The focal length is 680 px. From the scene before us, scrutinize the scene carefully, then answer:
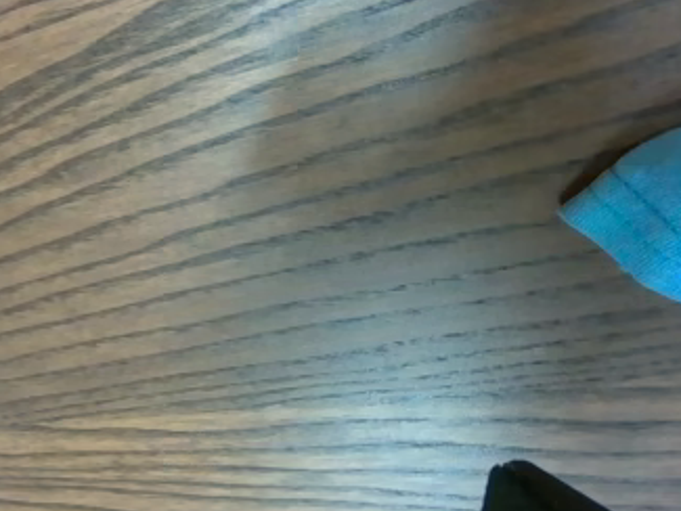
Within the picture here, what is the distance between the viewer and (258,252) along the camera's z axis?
0.604 ft

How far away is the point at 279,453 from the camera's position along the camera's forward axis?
0.691 ft

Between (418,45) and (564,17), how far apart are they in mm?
30

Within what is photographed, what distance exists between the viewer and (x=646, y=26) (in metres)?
0.150

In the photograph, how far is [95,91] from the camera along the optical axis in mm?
173

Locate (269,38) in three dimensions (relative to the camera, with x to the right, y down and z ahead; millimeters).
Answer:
(-17, -52, 161)

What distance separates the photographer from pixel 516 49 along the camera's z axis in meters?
0.155

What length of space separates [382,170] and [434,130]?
0.015 meters

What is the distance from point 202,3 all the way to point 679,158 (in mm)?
109

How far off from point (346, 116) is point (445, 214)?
0.111 feet

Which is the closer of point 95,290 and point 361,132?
point 361,132

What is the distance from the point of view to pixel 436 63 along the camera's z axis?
0.158 m

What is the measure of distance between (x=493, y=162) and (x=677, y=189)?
0.122ft

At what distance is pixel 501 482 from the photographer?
95mm

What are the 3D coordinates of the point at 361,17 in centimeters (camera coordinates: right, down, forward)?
(0.4, -5.4, 15.7)

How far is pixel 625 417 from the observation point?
18.7cm

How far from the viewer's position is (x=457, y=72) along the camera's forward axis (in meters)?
0.159

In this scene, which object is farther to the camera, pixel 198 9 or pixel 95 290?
pixel 95 290

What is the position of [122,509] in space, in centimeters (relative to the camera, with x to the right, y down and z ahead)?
(-7.7, 9.1, 23.3)

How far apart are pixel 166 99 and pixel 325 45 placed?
0.043 metres

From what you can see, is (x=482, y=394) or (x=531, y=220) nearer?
(x=531, y=220)
